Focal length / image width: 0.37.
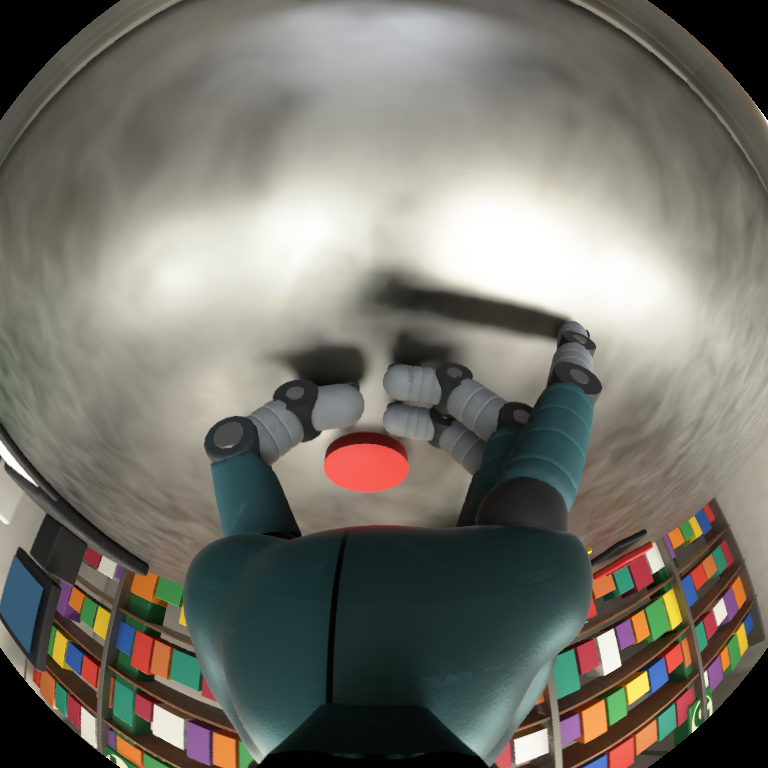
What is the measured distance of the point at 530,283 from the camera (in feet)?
0.345

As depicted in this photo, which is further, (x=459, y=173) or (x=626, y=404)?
(x=626, y=404)

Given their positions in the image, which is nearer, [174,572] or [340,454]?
[340,454]

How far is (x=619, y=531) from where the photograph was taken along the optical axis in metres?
0.404

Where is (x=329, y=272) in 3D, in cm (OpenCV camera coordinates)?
(-2.1, -4.4, 10.2)

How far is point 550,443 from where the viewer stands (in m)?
0.051

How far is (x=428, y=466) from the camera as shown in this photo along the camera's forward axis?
18.0 cm

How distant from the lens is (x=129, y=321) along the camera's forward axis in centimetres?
10.6

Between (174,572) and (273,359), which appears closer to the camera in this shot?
(273,359)

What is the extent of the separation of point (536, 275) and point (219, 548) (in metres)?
0.139

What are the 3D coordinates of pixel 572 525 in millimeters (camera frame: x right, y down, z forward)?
(266, 200, 298)

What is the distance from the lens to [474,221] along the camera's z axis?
9.0 cm

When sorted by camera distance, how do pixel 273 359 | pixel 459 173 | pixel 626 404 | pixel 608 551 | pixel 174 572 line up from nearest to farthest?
pixel 459 173, pixel 273 359, pixel 626 404, pixel 608 551, pixel 174 572

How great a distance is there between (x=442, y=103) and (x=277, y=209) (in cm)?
7.3

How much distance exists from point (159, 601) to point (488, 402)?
3.177 meters

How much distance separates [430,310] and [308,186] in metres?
0.070

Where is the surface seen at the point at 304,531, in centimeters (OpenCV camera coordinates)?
(-8.0, 14.8, 24.8)

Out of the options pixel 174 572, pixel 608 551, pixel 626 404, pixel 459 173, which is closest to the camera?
pixel 459 173

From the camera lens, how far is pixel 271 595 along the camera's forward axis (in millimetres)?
27

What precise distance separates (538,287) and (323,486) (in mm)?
184

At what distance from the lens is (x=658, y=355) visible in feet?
0.418

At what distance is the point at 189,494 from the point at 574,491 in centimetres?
29.7

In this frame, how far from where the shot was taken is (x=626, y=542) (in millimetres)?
465
